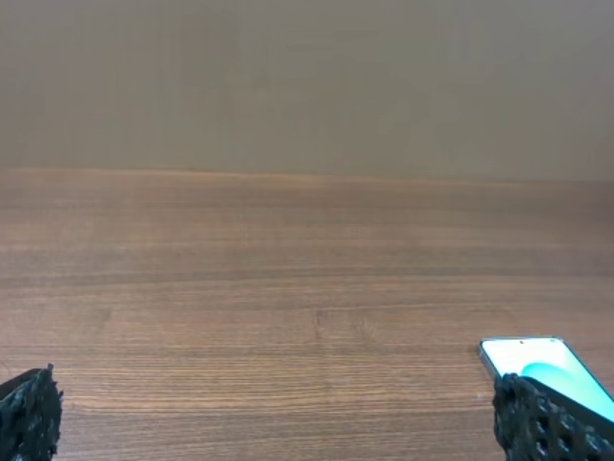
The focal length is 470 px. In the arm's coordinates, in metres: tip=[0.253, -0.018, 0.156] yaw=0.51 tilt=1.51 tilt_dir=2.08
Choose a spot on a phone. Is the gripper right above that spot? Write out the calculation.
Phone: at (541, 359)
Where the gripper would land: below the image
Gap right in the image: about 0.198 m
Gap up in the image: about 0.186 m
Image right, in the arm's axes = (cos(yaw), sin(yaw)) = (cos(0.51), sin(0.51)) = (0.873, 0.488)
Image up, in the arm's axes = (-sin(yaw), cos(yaw)) = (-0.488, 0.873)
Move = gap right * image right + gap up * image up = 0.198 * (0.873, 0.488) + 0.186 * (-0.488, 0.873) = (0.082, 0.259) m
Goal = tip + move = (0.253, -0.018) + (0.082, 0.259) = (0.335, 0.241) m
Length of the move = sqrt(0.082^2 + 0.259^2) = 0.272 m
Lined up (within 0.02 m)? 0.272 >= 0.02, so no
